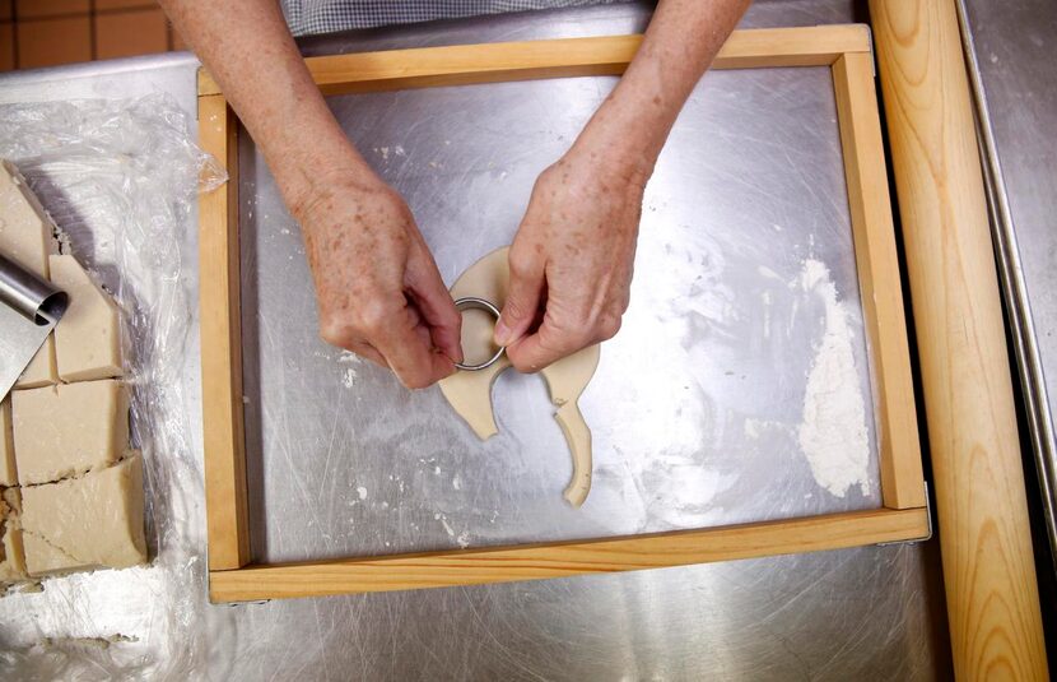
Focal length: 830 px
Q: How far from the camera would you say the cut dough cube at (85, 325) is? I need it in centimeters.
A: Looks like 57.2 centimeters.
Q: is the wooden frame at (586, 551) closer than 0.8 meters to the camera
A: yes
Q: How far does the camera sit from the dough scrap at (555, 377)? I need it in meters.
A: Looks like 0.571 meters.
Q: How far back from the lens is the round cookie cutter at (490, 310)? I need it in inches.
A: Close to 22.3 inches.
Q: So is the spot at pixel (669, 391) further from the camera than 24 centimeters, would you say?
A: yes
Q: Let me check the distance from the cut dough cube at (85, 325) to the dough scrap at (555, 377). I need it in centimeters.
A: Estimated: 32.7 centimeters.
